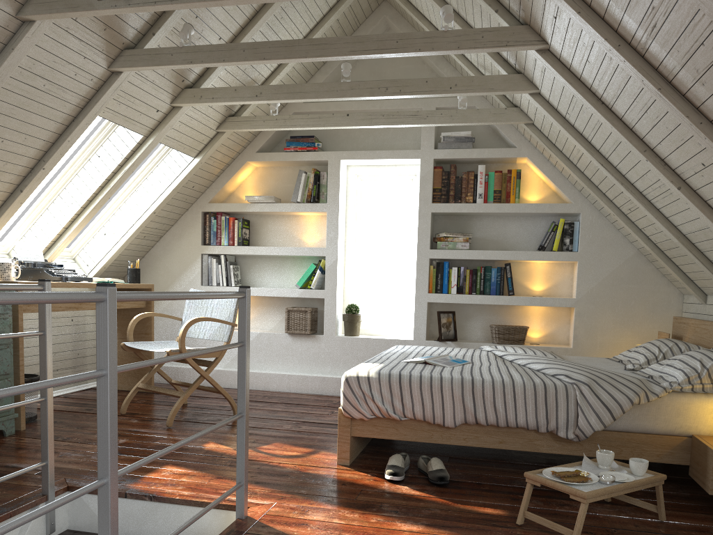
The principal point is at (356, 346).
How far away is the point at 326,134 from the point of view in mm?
4791

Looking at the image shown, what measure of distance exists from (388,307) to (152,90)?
2363 mm

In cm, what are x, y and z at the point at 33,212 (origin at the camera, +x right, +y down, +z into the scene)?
(-205, -85, 388)

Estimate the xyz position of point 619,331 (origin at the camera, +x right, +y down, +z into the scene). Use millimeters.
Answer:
(1824, -110, 4249)

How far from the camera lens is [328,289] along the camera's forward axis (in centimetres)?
469

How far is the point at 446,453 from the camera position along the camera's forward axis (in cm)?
313

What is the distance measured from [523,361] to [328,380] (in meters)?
1.87

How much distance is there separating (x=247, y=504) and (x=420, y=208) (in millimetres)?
2903

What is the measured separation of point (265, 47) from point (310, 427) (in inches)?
79.5

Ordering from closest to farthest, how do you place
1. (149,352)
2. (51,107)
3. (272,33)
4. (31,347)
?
(51,107) < (272,33) < (31,347) < (149,352)

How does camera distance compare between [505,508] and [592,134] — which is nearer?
[505,508]

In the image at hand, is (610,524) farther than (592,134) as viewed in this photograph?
No

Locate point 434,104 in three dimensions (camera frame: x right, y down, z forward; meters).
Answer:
(0.56, -1.74, 4.39)

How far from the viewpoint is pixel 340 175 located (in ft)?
15.1

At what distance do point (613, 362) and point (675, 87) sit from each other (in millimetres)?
1863

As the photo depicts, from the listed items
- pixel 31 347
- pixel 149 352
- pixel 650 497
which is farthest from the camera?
pixel 149 352

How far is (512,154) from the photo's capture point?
14.1ft

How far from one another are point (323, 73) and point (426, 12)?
1026 mm

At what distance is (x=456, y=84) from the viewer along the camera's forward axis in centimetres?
326

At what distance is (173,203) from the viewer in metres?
4.65

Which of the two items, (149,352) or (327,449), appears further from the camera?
(149,352)

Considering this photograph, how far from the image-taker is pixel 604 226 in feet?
13.8

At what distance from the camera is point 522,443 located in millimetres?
2689
